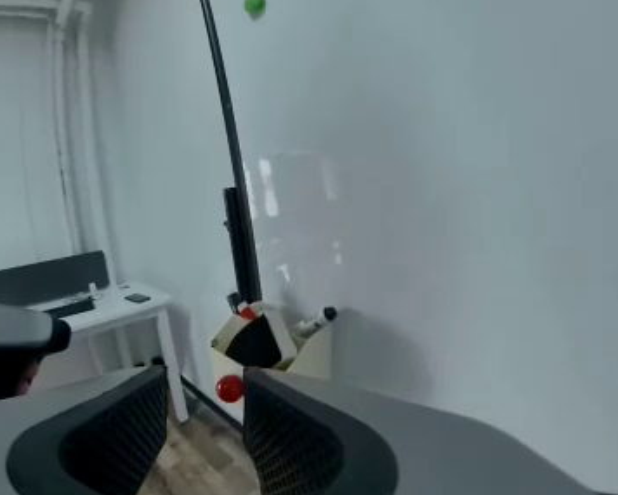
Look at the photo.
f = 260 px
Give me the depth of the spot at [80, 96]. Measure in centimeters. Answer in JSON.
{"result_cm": 109.7}
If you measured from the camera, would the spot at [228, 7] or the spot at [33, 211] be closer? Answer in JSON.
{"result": "spot at [228, 7]"}
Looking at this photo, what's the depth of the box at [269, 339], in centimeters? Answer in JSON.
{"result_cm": 25.1}
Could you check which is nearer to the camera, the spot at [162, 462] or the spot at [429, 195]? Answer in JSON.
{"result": "spot at [429, 195]"}
